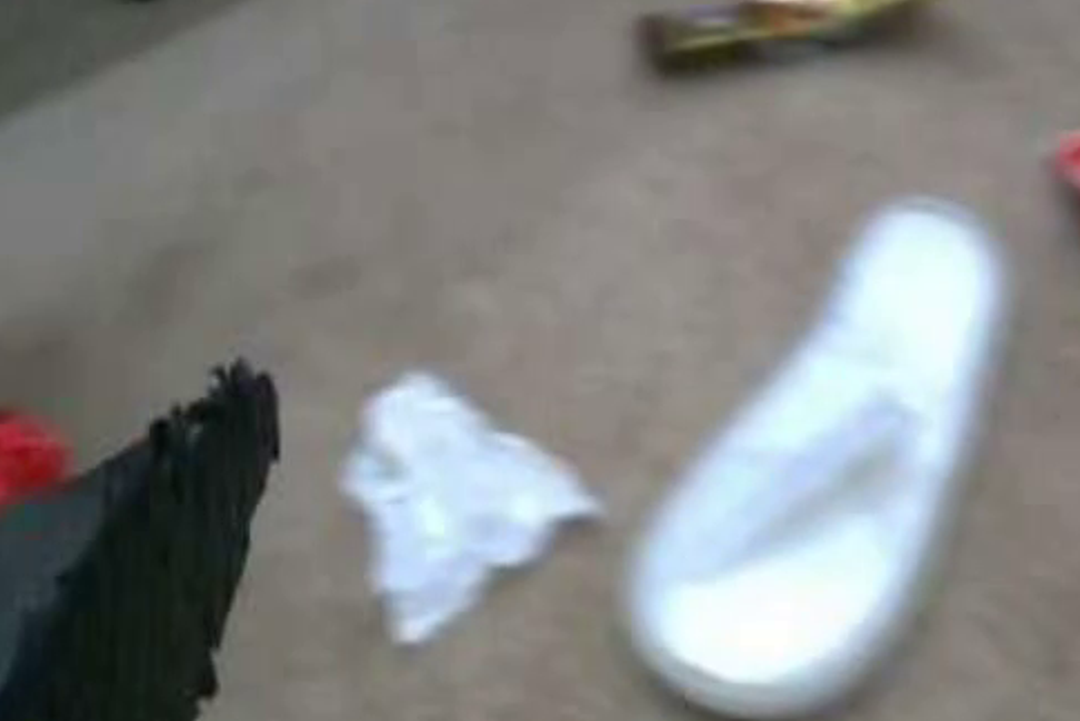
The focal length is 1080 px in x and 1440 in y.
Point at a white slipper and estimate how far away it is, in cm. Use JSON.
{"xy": [822, 472], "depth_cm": 45.8}
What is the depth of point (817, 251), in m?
0.586
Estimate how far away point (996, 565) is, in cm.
45.9
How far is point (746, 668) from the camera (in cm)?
40.7
